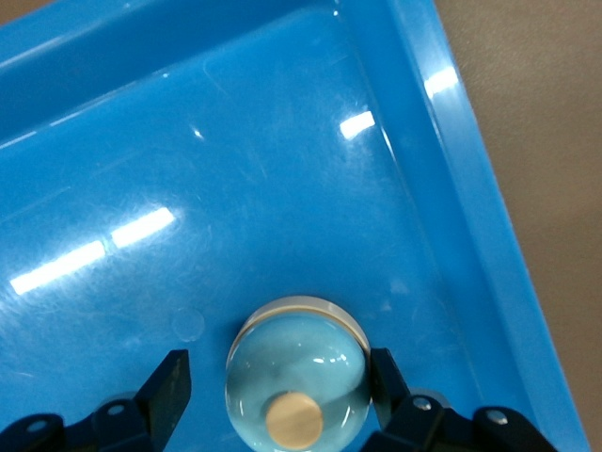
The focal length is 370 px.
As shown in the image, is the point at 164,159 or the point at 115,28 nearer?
the point at 115,28

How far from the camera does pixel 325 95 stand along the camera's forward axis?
0.155m

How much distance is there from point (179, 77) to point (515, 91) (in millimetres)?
144

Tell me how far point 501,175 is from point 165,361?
0.158 meters

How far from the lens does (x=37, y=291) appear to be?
0.171 meters

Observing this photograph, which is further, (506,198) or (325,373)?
(506,198)

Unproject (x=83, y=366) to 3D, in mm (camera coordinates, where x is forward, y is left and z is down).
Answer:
(173, 105, 67)

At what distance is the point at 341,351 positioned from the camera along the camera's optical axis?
0.135m

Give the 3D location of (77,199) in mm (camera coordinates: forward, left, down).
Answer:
(166, 103, -13)

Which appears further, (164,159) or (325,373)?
(164,159)

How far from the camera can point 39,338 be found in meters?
0.173

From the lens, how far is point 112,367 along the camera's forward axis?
0.172 m

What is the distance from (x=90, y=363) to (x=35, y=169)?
9.5 centimetres

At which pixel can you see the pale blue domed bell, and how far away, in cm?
(295,371), 13.3 cm

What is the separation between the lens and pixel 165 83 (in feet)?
0.519

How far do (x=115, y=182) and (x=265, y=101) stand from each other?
77 millimetres

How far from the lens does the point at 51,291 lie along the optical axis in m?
0.170

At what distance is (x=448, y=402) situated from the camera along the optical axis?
0.533ft
